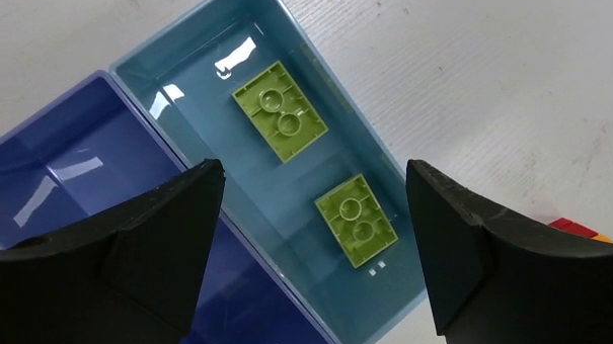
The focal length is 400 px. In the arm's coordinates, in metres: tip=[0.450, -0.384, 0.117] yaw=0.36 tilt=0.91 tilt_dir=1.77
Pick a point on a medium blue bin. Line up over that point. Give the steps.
Medium blue bin: pixel (180, 77)
Going straight down, the gripper lands at: (290, 156)
Error right in the image: about -0.060 m
Error up in the image: about 0.045 m
Image right, in the arm's axes = (cos(yaw), sin(yaw)) = (cos(0.36), sin(0.36)) = (0.936, 0.352)
Image up, in the arm's axes = (-sin(yaw), cos(yaw)) = (-0.352, 0.936)
Move = error right * image right + error up * image up = -0.060 * (0.936, 0.352) + 0.045 * (-0.352, 0.936) = (-0.072, 0.021) m
New position = tip + move = (0.450, -0.384) + (-0.072, 0.021) = (0.378, -0.363) m
Distance to move = sqrt((-0.072)^2 + 0.021^2) = 0.075 m
Lined up to begin with (within 0.02 m)? 0.075 >= 0.02, so no
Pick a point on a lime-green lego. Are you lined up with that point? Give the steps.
Lime-green lego: pixel (271, 99)
Going straight down, the gripper lands at: (290, 156)
Error right in the image: about -0.011 m
Error up in the image: about 0.031 m
Image right, in the arm's axes = (cos(yaw), sin(yaw)) = (cos(0.36), sin(0.36)) = (0.936, 0.352)
Image up, in the arm's axes = (-sin(yaw), cos(yaw)) = (-0.352, 0.936)
Move = error right * image right + error up * image up = -0.011 * (0.936, 0.352) + 0.031 * (-0.352, 0.936) = (-0.021, 0.025) m
New position = tip + move = (0.450, -0.384) + (-0.021, 0.025) = (0.429, -0.359) m
Distance to move = sqrt((-0.021)^2 + 0.025^2) = 0.033 m
Lined up (within 0.02 m)? 0.033 >= 0.02, so no
